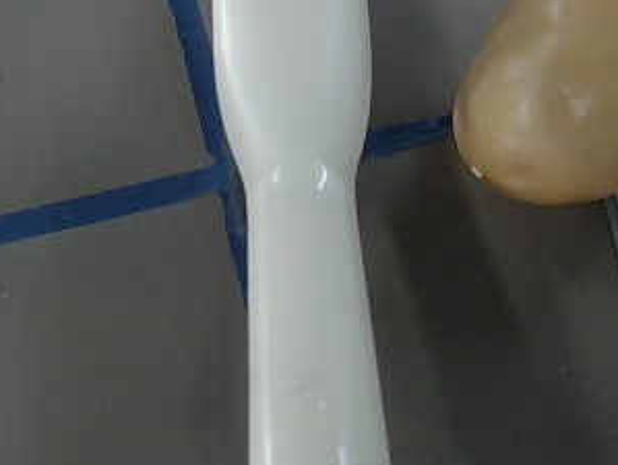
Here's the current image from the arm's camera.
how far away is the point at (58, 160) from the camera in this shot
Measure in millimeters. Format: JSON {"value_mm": 314}
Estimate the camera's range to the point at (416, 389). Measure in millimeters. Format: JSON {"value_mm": 295}
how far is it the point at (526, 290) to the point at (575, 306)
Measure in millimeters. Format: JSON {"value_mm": 16}
